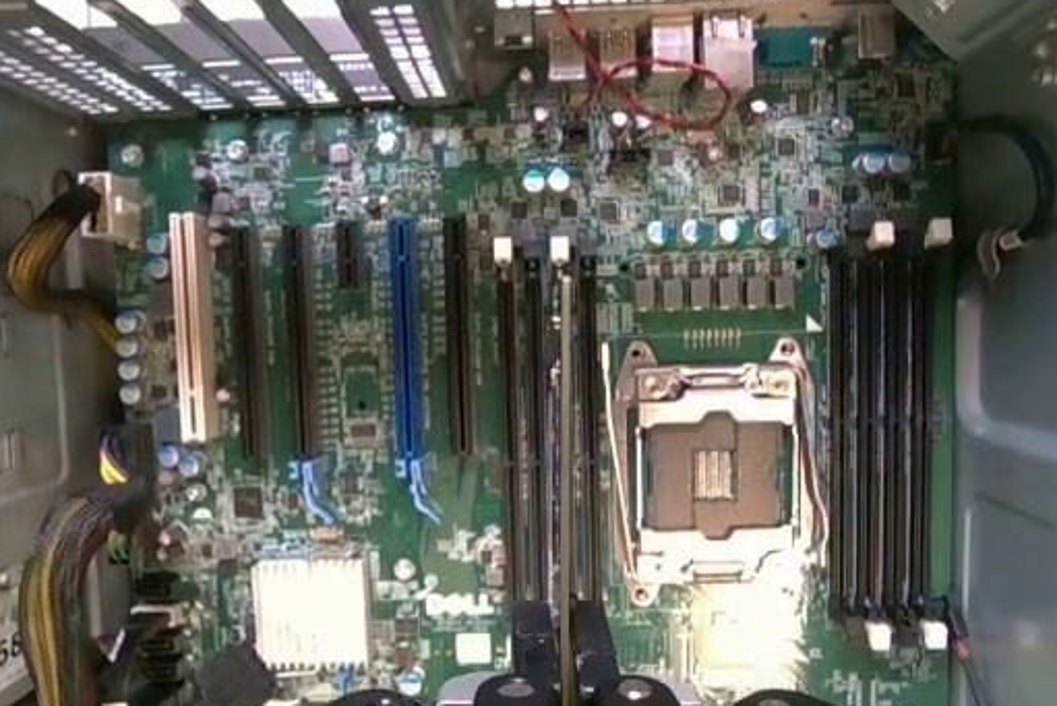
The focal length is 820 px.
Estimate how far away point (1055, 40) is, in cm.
23.4
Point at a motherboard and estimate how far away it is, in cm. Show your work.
Pixel: (538, 342)
Opposite edges: (121, 386), (950, 386)
Apparent size = 950 - 121 = 829 px
Physical size ~ 31.7 cm
Distance from the camera = focal length * physical size / apparent size = 820 * 31.7 / 829 = 31.4 cm
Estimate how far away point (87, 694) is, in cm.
25.7
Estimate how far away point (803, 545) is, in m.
0.311
